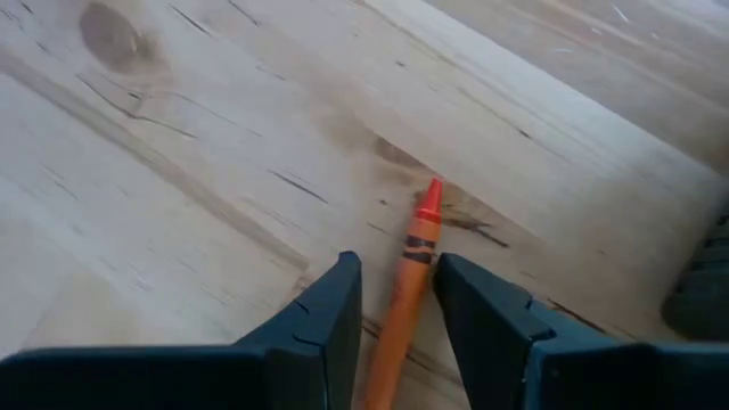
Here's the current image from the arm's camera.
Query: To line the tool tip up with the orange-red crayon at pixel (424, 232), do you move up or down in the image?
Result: Up, in its own frame.
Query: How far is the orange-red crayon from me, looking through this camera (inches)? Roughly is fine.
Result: Looks like 4 inches.
